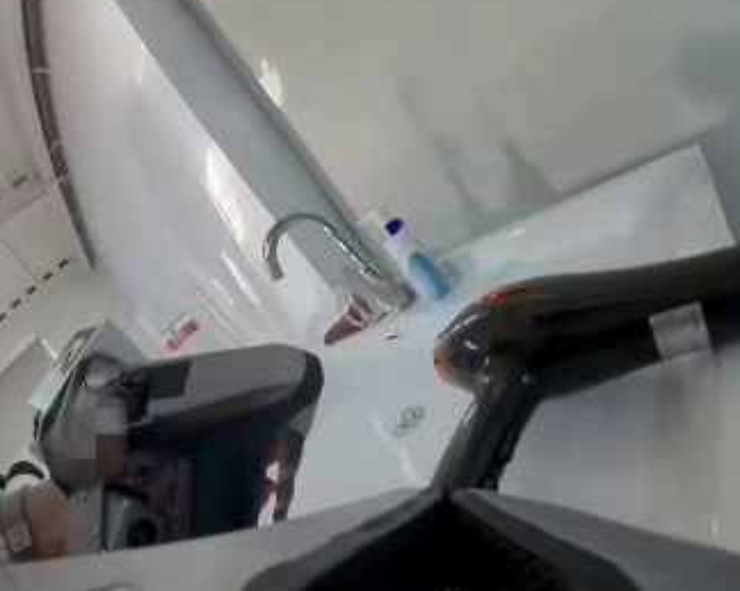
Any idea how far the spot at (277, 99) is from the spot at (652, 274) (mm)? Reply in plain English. The straight-line distance between the spot at (277, 99) and the spot at (652, 274) is 948 mm.
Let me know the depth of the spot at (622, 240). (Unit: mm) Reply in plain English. Relative to the camera, the spot at (622, 240) sits at a depth of 342 mm.
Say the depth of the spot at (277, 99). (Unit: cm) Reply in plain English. The spot at (277, 99) sits 85.3 cm from the camera.
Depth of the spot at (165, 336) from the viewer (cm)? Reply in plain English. The camera is separated from the spot at (165, 336) by 162.8 cm.
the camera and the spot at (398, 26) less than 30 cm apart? No.
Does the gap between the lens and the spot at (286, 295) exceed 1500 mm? No.
